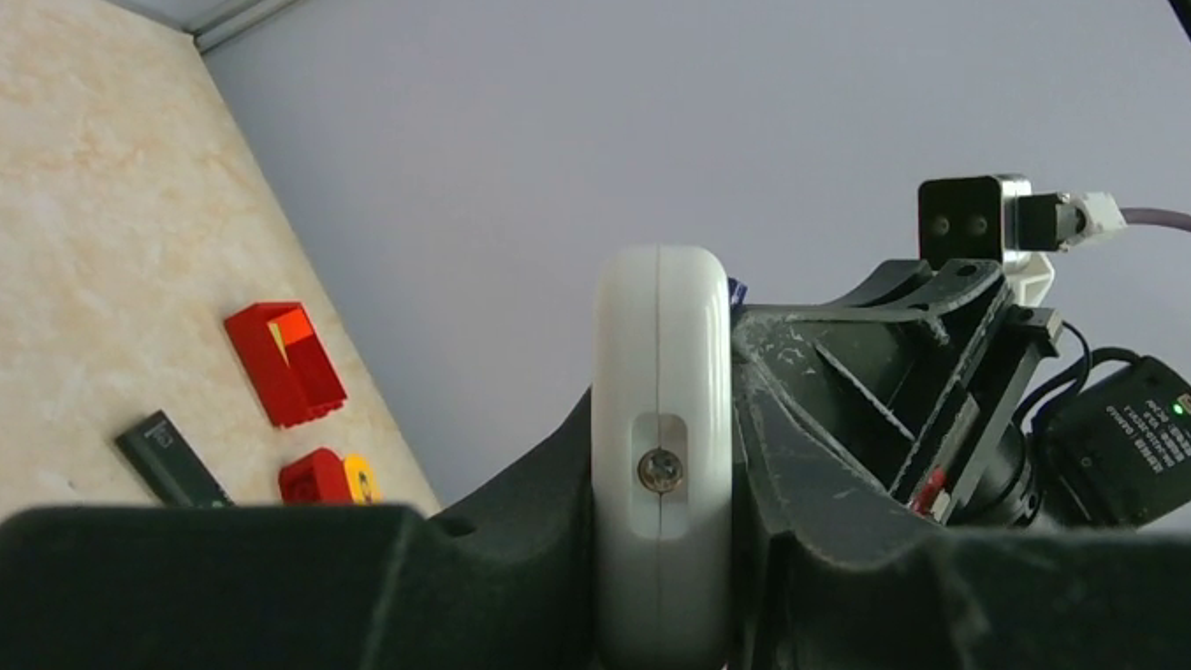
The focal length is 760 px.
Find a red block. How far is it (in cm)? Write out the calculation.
Location: (277, 343)
Edge pixels: (257, 303), (314, 418)
Span in the image = √((314 - 257)² + (418 - 303)²) = 128 px
Actual span ≈ 10.4 cm
Depth = focal length × actual span / span in the image = 760 × 10.4 / 128 = 61.8 cm
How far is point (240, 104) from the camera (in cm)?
84.4
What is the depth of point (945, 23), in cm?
82.6
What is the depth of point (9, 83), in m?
0.52
